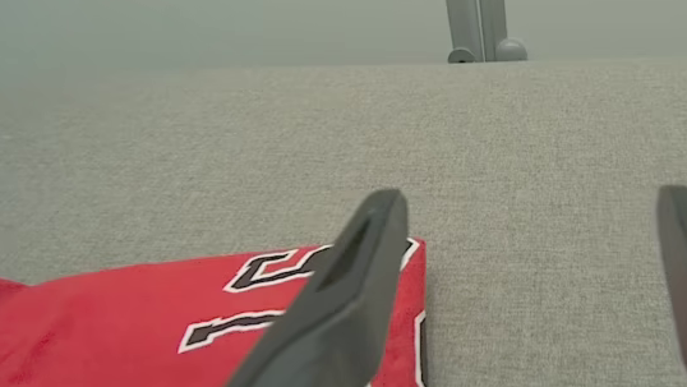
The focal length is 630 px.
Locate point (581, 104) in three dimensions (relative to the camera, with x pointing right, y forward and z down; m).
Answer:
(0.138, 0.349, -0.052)

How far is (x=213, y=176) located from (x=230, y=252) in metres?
0.07

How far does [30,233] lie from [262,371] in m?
0.32

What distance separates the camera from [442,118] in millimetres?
368

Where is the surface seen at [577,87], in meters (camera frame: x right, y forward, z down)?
(0.143, 0.366, -0.065)

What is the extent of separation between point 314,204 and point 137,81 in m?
0.24

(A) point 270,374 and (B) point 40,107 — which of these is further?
(B) point 40,107

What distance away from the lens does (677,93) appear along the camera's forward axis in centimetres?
33.7

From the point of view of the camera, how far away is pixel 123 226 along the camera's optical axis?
347 millimetres

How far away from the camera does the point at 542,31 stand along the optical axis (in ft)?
2.29

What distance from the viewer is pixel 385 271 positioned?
9.5 cm

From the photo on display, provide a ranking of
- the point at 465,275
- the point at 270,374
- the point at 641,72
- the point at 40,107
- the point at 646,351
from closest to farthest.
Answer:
the point at 270,374
the point at 646,351
the point at 465,275
the point at 641,72
the point at 40,107

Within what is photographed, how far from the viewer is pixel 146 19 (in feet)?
2.77

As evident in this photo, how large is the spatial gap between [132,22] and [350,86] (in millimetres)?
519

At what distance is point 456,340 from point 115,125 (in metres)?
0.29

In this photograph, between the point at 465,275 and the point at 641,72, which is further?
the point at 641,72

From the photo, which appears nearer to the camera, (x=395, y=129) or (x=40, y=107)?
(x=395, y=129)

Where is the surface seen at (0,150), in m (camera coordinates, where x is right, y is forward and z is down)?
(-0.208, 0.448, -0.028)

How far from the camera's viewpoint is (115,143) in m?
0.42

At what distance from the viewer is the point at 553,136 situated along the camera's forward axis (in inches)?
12.90

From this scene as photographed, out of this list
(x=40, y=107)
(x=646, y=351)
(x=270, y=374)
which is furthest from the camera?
(x=40, y=107)

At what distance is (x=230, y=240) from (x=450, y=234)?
0.341 ft

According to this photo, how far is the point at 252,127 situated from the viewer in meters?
0.41
